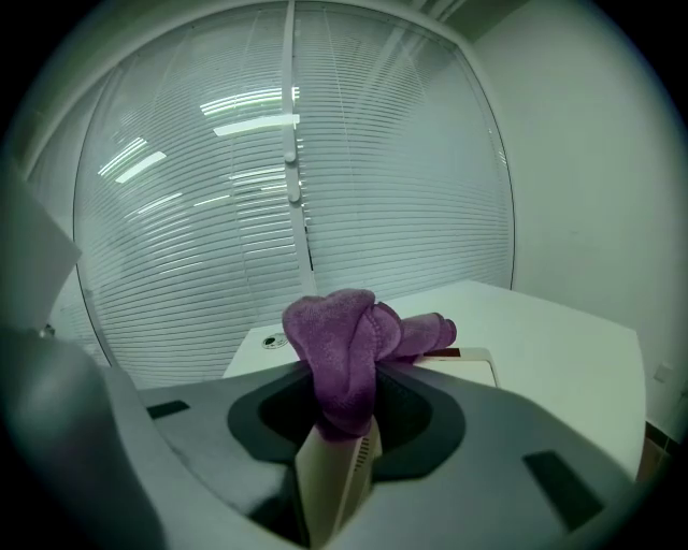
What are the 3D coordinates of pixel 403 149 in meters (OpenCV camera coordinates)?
(0.199, -0.427, 0.454)

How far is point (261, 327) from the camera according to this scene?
1.358 ft

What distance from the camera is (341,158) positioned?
419 mm

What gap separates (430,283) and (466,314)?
22.0 cm

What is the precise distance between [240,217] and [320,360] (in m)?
0.45

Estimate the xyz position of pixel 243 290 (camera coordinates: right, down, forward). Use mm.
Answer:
(-288, 45, 414)

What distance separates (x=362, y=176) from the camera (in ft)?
1.46

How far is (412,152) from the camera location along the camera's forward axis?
46.2cm

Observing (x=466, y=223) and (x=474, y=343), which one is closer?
(x=474, y=343)

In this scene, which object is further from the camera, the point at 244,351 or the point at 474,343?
the point at 244,351

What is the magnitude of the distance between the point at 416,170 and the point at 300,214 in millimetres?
425

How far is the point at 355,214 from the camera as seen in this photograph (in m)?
0.46

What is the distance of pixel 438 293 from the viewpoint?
0.53 m

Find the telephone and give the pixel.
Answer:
[473, 361]

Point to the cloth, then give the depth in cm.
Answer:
(342, 349), 8.6 cm

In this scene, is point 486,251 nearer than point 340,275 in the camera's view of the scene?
No

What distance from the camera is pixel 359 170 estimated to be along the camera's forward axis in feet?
1.44

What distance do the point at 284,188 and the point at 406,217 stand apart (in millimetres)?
388

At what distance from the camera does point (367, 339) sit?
0.09 metres
